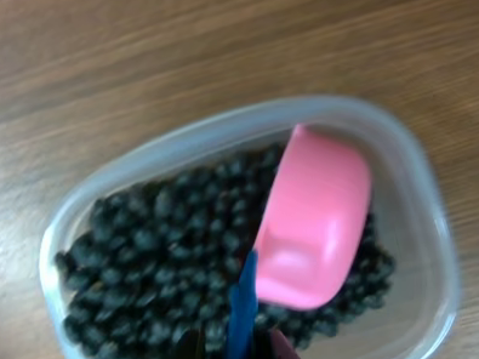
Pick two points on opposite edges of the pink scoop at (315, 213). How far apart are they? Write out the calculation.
True size ≈ 6.9 cm
Opposite edges: (287, 305), (338, 142)
Apparent size = √((338 − 287)² + (305 − 142)²) = 171 px
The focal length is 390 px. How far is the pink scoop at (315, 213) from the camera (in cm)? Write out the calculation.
Depth = focal length × true size / apparent size = 390 × 6.9 / 171 = 15.7 cm
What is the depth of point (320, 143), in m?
0.153
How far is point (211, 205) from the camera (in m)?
0.175
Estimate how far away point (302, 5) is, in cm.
21.7
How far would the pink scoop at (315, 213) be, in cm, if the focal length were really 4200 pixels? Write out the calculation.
Depth = focal length × true size / apparent size = 4200 × 6.9 / 171 = 169.5 cm
